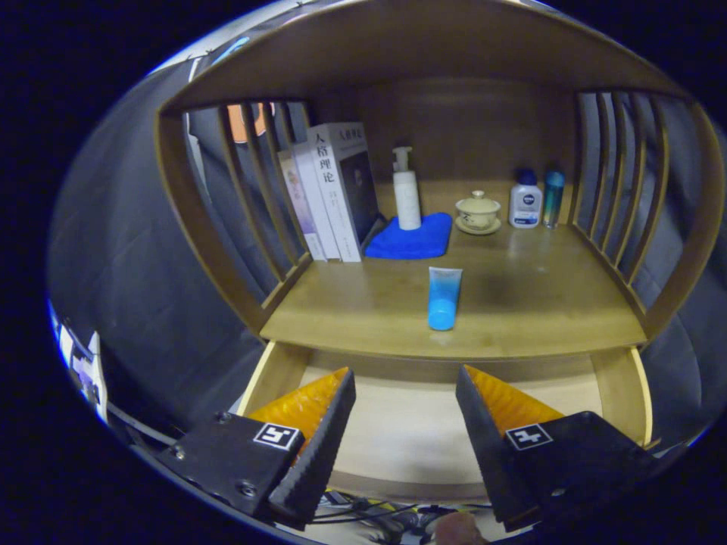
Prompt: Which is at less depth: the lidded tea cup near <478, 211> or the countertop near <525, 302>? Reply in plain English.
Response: The countertop is closer to the camera.

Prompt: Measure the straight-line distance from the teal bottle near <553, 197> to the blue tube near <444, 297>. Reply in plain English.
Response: About 34.6 cm apart.

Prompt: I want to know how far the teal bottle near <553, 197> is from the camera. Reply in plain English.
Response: It's roughly 34.7 cm from the lens.

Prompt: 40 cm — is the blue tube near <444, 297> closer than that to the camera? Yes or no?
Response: yes

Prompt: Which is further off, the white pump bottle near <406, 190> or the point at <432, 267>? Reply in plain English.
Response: I think the white pump bottle near <406, 190>.

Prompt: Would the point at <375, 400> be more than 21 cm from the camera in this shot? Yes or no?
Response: yes

